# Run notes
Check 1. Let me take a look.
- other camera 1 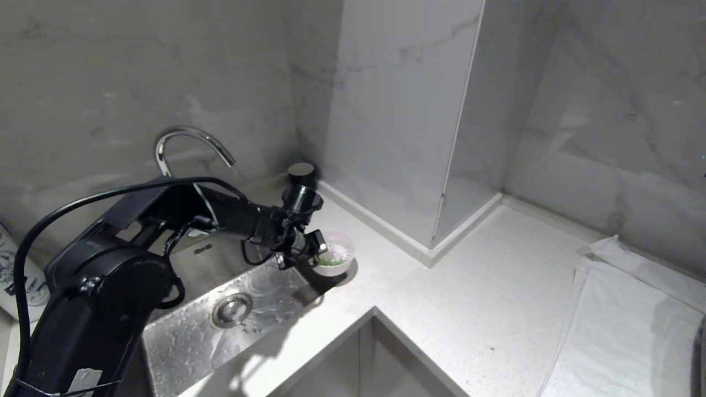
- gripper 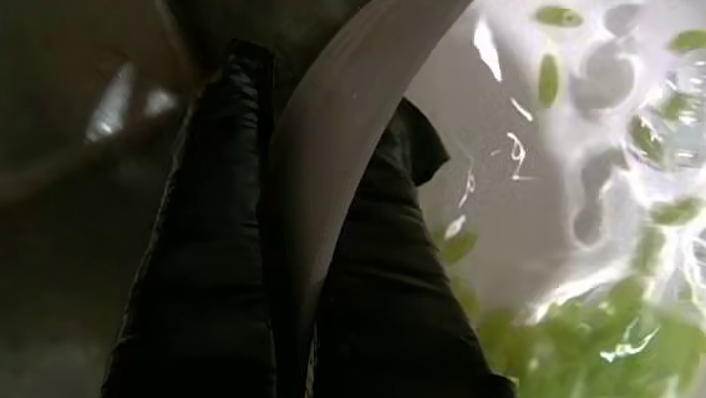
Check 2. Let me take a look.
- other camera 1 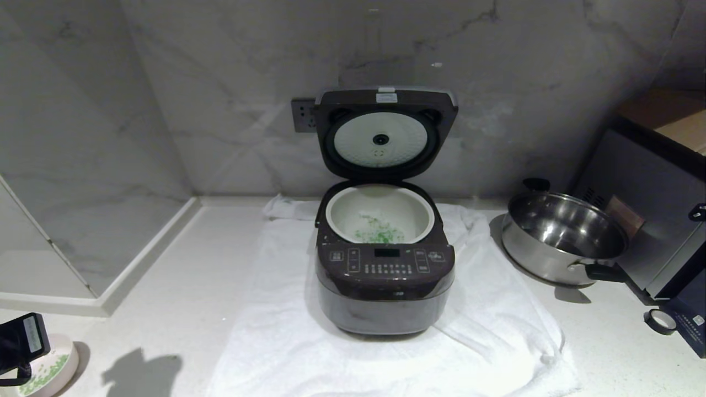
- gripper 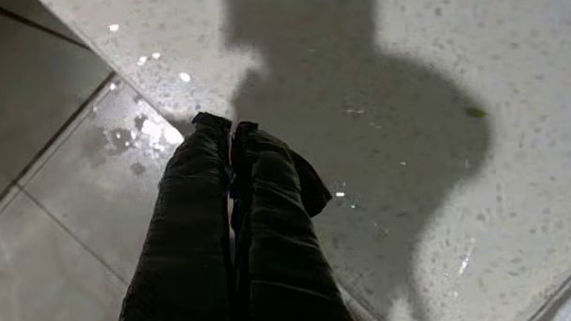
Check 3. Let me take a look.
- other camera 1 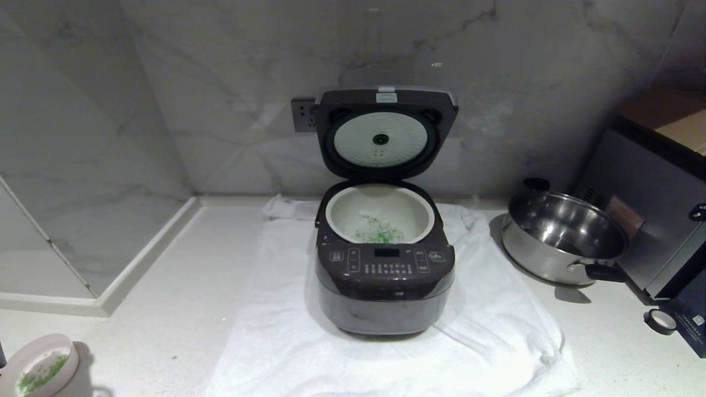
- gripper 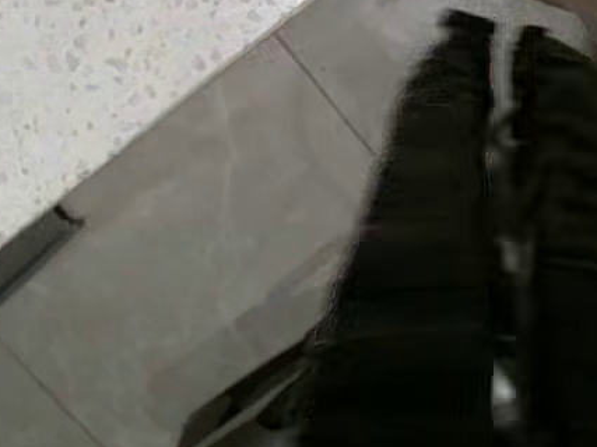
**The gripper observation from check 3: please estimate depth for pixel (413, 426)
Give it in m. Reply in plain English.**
I'd say 0.078 meters.

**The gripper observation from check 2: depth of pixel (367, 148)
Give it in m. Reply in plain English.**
It's about 0.305 meters away.

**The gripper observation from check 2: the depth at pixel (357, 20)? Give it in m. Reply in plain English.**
0.299 meters from the camera.

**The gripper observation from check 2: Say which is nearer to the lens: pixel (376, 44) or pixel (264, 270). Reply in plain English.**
The closer one is pixel (264, 270).

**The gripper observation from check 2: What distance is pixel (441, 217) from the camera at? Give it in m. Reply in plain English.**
Approximately 0.314 meters.

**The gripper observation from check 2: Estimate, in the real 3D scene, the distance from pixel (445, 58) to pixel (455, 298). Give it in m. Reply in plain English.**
I get 0.116 meters.

